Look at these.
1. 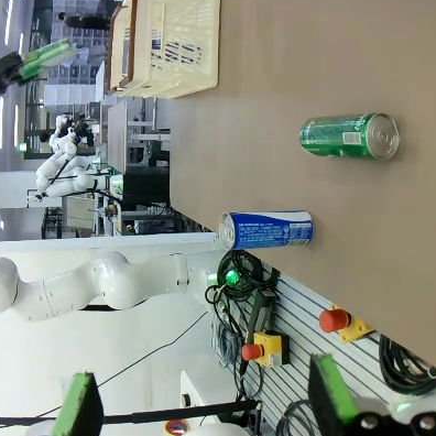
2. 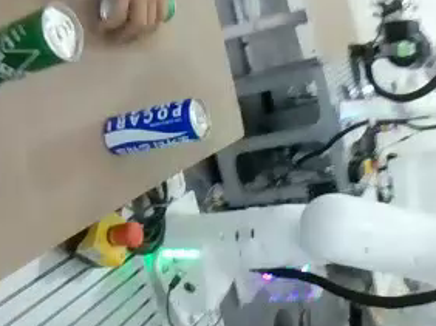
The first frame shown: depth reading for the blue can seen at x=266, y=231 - 54.4 cm
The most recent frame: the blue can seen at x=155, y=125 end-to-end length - 13.8 cm
